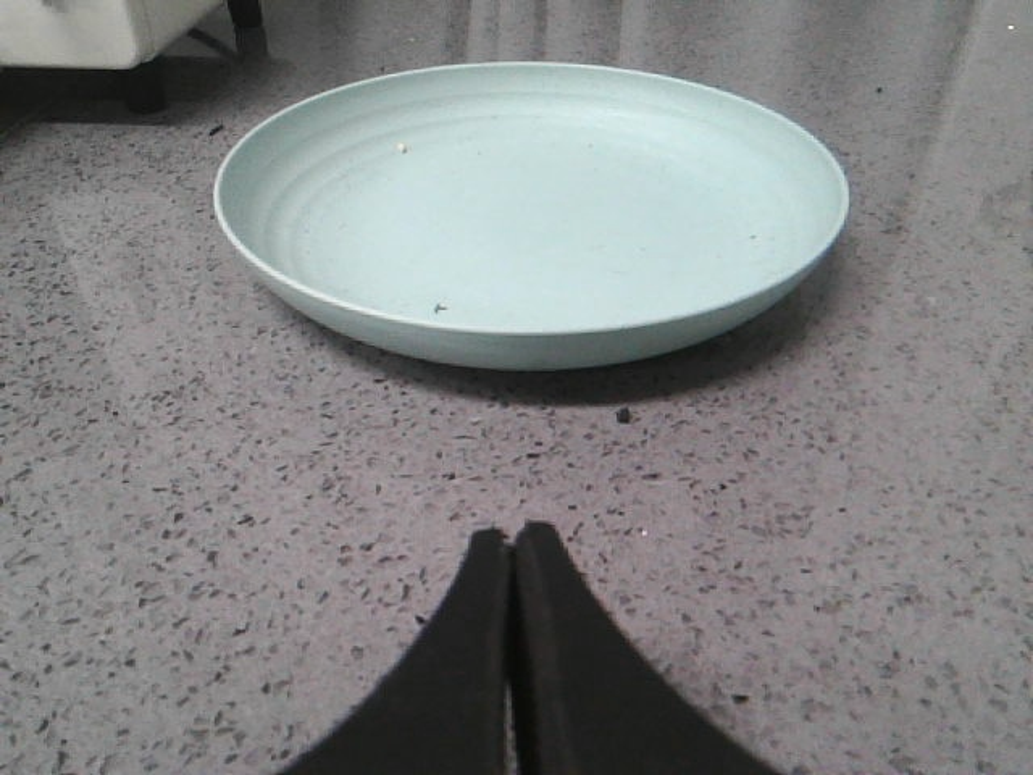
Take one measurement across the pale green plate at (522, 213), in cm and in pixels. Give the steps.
Physical size ≈ 18.3 cm
Edges: (218, 216), (844, 216)
Apparent size = 844 - 218 = 626 px
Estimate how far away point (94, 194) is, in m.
0.299
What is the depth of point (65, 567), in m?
0.165
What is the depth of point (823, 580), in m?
0.163
